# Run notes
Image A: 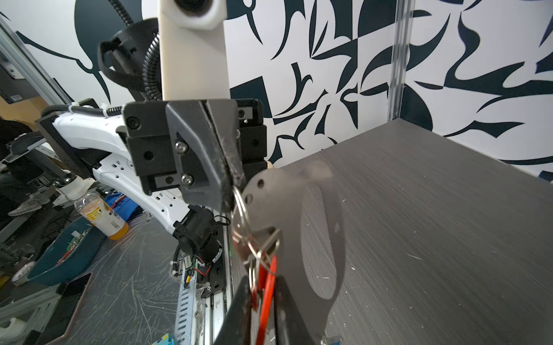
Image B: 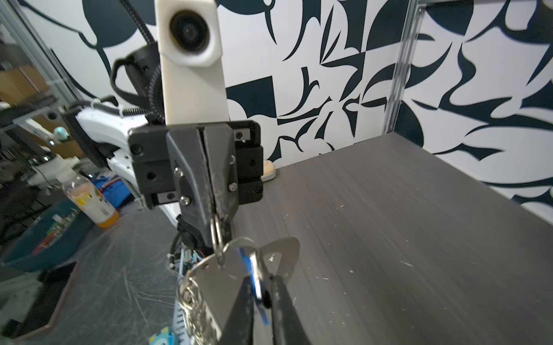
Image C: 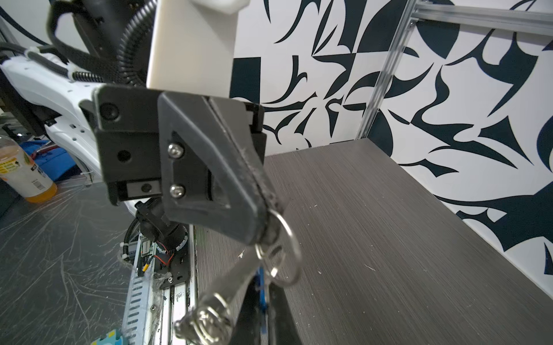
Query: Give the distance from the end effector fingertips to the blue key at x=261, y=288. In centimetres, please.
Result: Distance is 1.4 cm.
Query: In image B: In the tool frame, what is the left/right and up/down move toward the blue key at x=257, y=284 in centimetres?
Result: Adjust 0.2 cm left and 0.7 cm up.
